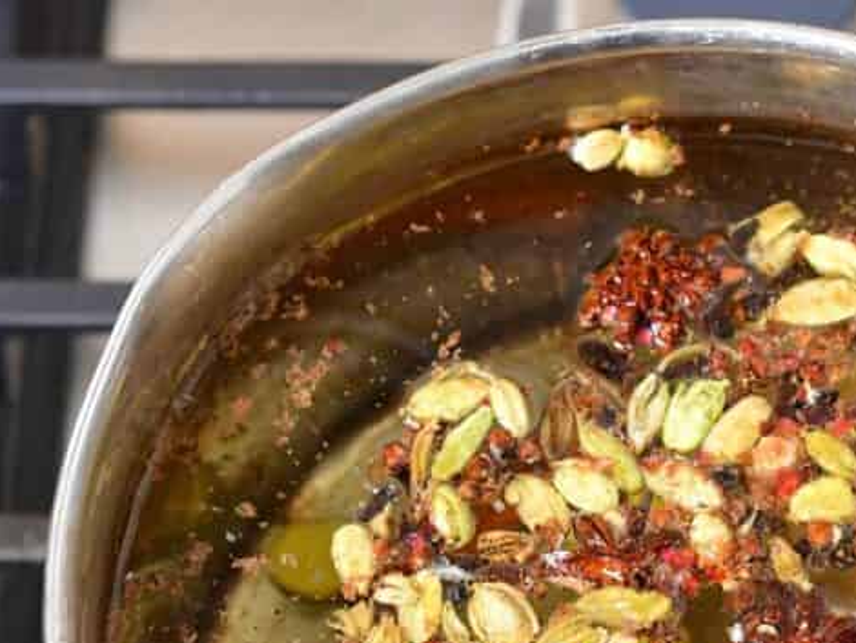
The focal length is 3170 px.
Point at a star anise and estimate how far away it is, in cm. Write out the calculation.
Location: (651, 288)
Edge pixels: (585, 326), (720, 239)
Size in pixels = √((720 - 585)² + (326 - 239)²) = 161 px
Actual size ≈ 2.9 cm
Distance from the camera = focal length · actual size / size in pixels = 3170 · 2.9 / 161 = 57.1 cm
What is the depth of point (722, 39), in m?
0.551
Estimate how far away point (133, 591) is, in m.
0.544
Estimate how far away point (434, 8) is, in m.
0.690
